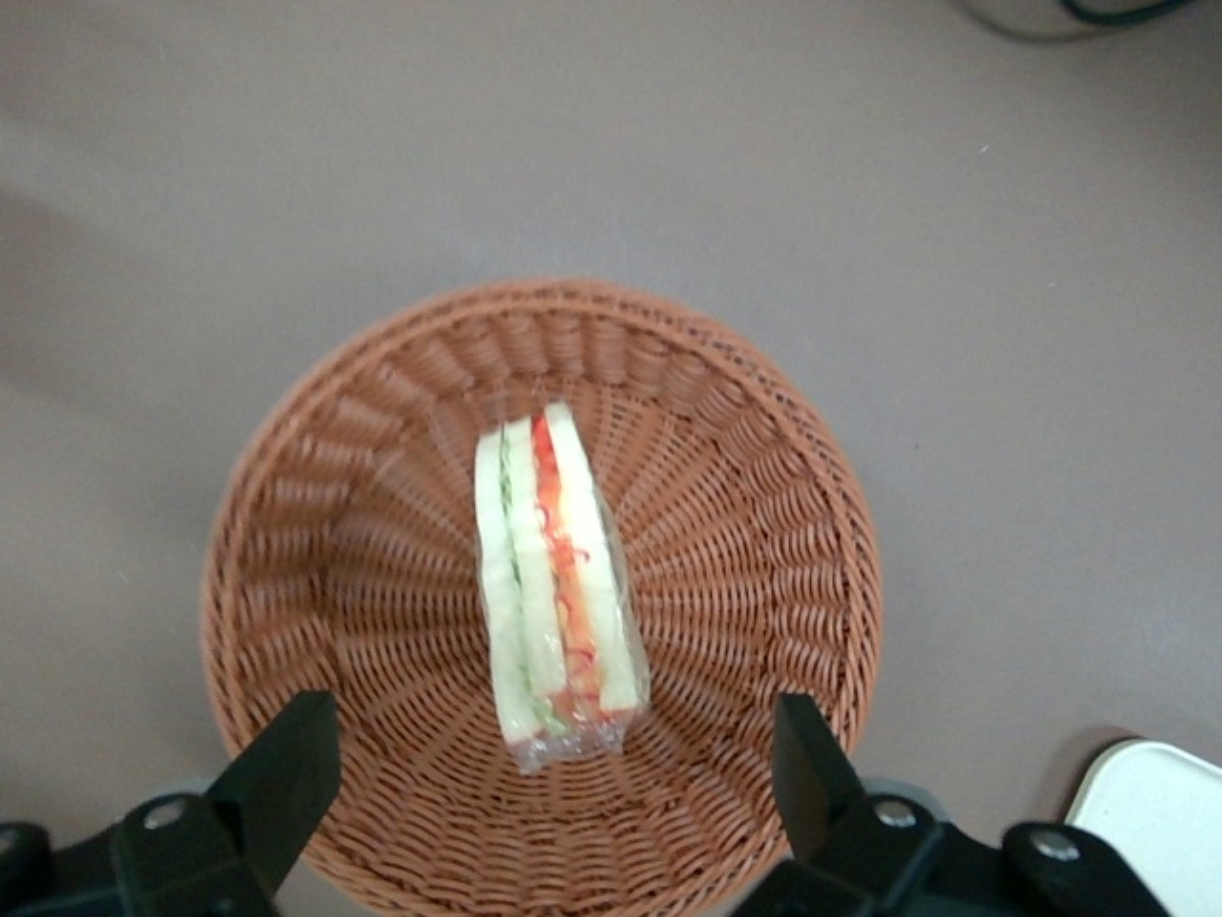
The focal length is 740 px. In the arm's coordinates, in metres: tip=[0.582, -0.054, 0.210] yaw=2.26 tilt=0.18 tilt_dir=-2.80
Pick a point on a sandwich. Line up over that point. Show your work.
Sandwich: pixel (554, 574)
Where the gripper would land: (562, 622)
Offset right in the picture: about -0.002 m
Offset up in the picture: about 0.016 m
Picture right, in the arm's axes = (cos(yaw), sin(yaw)) = (cos(2.26), sin(2.26)) = (-0.636, 0.772)
Picture up, in the arm's axes = (-sin(yaw), cos(yaw)) = (-0.772, -0.636)
Move = offset right * picture right + offset up * picture up = -0.002 * (-0.636, 0.772) + 0.016 * (-0.772, -0.636) = (-0.011, -0.012) m
New position = tip + move = (0.582, -0.054) + (-0.011, -0.012) = (0.571, -0.066) m
Distance to move = sqrt((-0.011)^2 + (-0.012)^2) = 0.016 m
Lined up already (within 0.02 m)? 0.016 < 0.02, so yes
